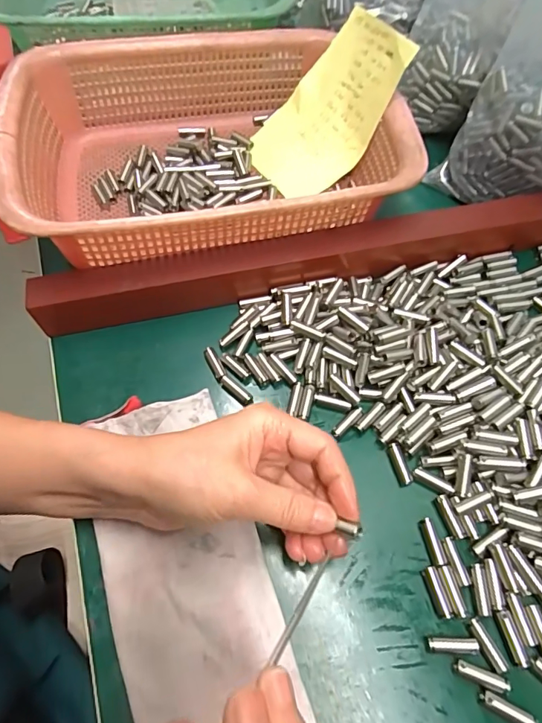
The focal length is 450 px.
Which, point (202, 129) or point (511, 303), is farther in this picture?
point (202, 129)

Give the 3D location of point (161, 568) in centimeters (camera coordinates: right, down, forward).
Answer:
(-6.0, 11.3, 25.2)

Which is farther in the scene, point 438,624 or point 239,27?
point 239,27

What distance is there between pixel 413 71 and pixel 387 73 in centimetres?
7.5

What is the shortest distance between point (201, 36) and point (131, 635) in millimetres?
450

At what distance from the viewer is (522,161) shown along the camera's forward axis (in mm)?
337

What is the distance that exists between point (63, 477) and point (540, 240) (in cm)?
38.0

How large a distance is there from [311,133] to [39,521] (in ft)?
1.402

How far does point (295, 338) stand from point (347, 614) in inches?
6.64

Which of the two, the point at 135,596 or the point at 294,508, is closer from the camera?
the point at 294,508

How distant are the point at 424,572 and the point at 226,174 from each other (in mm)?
340

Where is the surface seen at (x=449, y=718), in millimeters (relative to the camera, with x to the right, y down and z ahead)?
(86, 173, 226)

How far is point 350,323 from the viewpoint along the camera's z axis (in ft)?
1.022

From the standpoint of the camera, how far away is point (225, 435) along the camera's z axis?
0.230 m

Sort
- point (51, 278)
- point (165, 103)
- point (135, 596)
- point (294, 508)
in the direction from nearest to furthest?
point (294, 508) → point (135, 596) → point (51, 278) → point (165, 103)

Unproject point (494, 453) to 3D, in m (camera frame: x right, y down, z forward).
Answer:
(0.130, 0.053, 0.268)

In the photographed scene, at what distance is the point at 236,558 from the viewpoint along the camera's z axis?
0.257 meters

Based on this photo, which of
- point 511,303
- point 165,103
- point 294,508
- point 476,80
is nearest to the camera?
point 294,508

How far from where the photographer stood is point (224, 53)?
0.397m

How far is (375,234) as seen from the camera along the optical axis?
0.334 m

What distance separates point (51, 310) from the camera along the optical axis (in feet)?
0.993

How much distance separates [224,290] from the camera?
0.330 meters

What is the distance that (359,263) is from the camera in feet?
1.138
